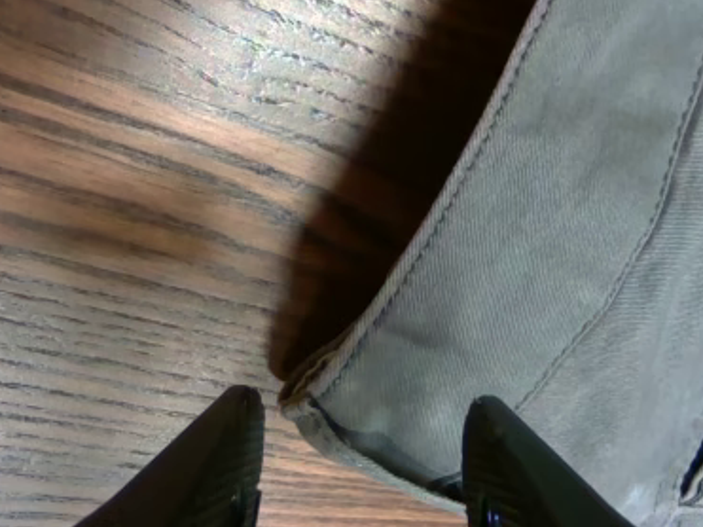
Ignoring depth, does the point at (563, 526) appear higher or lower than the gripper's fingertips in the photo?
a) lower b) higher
a)

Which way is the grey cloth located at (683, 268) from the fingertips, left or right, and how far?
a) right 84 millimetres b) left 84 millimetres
a)

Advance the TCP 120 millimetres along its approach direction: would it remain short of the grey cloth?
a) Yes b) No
b)

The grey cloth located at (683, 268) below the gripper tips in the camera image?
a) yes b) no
b)

